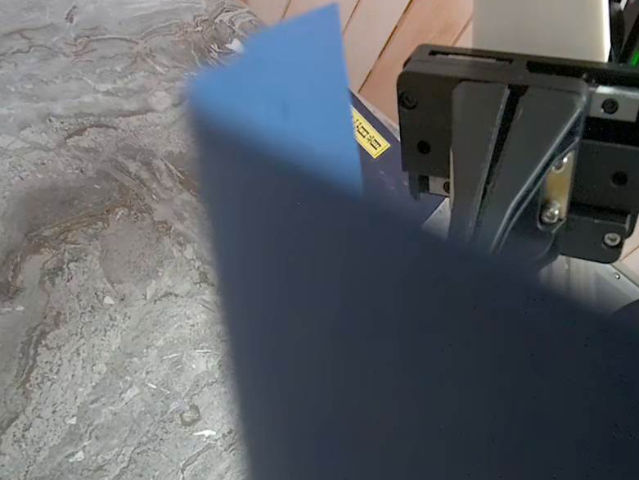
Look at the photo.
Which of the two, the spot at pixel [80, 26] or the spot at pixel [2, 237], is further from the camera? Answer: The spot at pixel [80, 26]
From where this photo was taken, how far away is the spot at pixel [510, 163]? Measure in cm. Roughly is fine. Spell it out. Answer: Seventeen centimetres
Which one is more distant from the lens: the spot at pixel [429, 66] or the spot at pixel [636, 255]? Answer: The spot at pixel [636, 255]
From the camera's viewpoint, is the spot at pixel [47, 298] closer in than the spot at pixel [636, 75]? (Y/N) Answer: N
